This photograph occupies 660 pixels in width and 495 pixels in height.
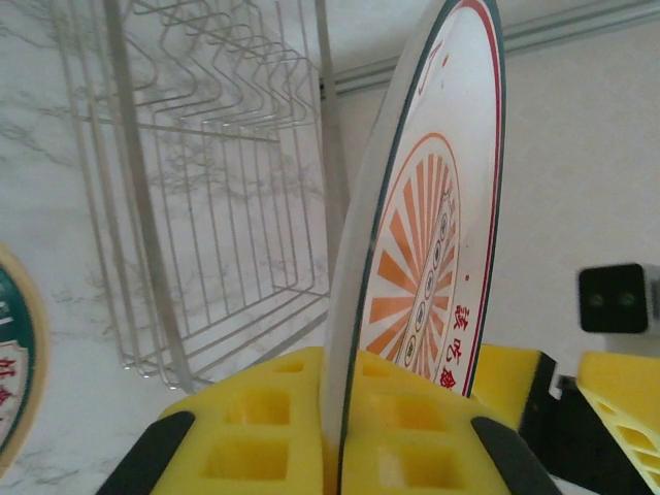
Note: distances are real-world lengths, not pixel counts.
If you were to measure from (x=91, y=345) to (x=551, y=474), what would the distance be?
1.073ft

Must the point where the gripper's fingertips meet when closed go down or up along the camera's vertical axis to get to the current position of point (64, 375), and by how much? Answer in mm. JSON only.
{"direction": "down", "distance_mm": 67}

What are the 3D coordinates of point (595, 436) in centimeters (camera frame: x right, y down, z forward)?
(14.2, 10.1, 21.2)

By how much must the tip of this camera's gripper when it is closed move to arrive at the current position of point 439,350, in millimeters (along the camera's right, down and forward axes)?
(48, 16, 82)

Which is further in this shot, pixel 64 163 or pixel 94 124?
pixel 94 124

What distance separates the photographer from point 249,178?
20.37 inches

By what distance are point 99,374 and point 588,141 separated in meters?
0.679

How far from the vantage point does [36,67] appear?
29.3cm

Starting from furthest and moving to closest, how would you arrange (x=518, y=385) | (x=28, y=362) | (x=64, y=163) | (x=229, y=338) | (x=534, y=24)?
(x=534, y=24) > (x=229, y=338) > (x=64, y=163) > (x=28, y=362) > (x=518, y=385)

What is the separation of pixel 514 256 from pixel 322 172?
0.344m

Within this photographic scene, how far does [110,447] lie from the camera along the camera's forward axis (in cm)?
32.4

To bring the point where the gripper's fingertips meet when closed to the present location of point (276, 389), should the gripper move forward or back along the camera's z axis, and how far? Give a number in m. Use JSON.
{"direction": "back", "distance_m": 0.023}

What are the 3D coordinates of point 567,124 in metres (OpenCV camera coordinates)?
(0.360, -0.183, 0.603)

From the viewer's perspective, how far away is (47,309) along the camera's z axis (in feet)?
0.948

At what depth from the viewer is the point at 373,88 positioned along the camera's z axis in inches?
28.72

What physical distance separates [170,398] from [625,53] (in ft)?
2.418

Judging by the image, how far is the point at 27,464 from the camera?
0.271 m

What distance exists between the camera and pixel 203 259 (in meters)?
0.435

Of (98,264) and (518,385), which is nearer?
(518,385)

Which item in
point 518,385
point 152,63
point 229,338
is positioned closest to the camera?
point 518,385

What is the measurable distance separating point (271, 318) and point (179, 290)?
0.545ft

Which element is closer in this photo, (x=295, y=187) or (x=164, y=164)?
(x=164, y=164)

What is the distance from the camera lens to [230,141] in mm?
488

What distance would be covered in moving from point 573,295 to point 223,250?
50.9 cm

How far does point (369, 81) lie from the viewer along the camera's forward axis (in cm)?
71.8

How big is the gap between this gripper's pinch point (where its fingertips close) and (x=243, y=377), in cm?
2.6

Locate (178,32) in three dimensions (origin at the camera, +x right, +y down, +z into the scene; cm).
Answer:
(-15.8, -22.5, 42.2)
